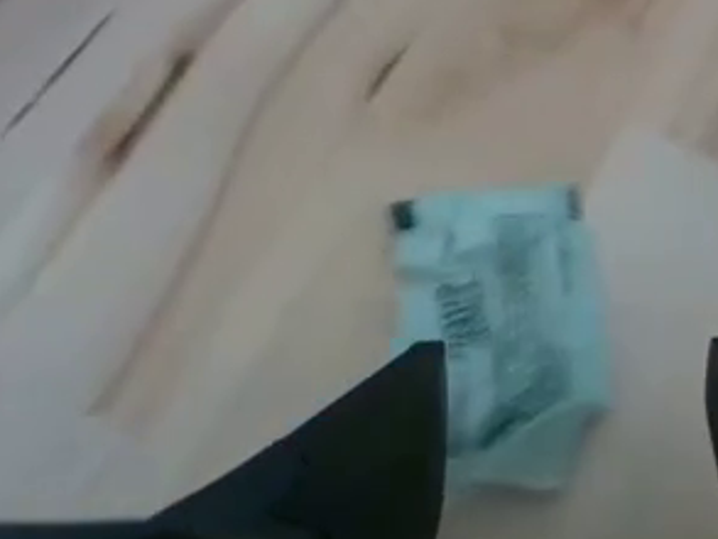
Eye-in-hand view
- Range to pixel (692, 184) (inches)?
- 5.3 inches
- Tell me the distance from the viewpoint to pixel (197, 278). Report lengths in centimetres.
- 14.4 centimetres
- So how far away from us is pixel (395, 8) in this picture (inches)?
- 6.4 inches
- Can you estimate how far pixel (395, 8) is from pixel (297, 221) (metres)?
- 0.051 metres
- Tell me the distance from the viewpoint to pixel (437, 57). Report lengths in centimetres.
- 15.6 centimetres
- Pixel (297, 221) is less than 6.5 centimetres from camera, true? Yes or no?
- no
